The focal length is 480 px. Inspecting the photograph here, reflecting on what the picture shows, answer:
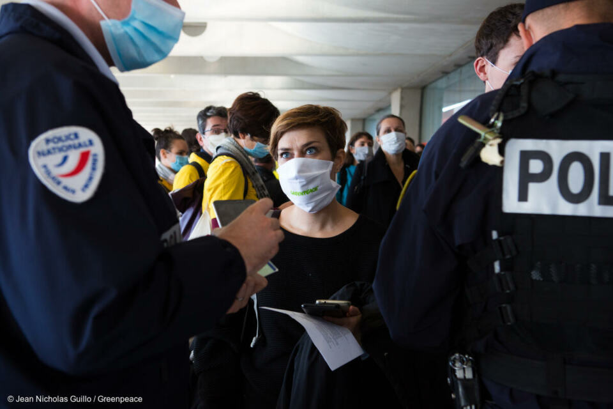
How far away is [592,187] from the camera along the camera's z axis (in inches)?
50.7

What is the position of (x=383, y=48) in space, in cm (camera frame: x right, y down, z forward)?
(188, -381, 1168)

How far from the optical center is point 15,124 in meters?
0.89

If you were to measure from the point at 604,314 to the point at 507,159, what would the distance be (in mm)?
483

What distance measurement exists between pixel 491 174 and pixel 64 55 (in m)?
1.13

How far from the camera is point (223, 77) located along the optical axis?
58.0 ft

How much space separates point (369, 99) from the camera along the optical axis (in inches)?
811

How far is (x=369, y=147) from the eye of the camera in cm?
821

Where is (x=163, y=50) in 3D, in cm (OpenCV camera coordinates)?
(-44, -47, 147)

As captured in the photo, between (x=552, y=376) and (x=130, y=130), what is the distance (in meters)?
1.26

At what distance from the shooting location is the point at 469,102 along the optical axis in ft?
4.93

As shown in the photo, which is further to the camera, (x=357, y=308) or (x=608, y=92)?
(x=357, y=308)

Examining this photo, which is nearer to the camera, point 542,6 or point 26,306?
point 26,306

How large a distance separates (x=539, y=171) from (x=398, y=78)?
49.1 feet

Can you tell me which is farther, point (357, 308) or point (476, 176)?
point (357, 308)

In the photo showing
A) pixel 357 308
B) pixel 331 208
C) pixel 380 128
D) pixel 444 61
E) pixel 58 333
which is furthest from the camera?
pixel 444 61

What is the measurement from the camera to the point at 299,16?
8.91 metres

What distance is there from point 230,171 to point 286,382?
1.82 metres

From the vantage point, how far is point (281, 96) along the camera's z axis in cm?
2100

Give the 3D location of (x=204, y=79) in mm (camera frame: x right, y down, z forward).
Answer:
(-3692, -4498, 17266)

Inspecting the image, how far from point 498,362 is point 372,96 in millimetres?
19059

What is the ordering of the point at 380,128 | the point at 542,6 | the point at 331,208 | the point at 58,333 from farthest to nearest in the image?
the point at 380,128 → the point at 331,208 → the point at 542,6 → the point at 58,333

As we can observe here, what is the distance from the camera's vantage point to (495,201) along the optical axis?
1.38 metres
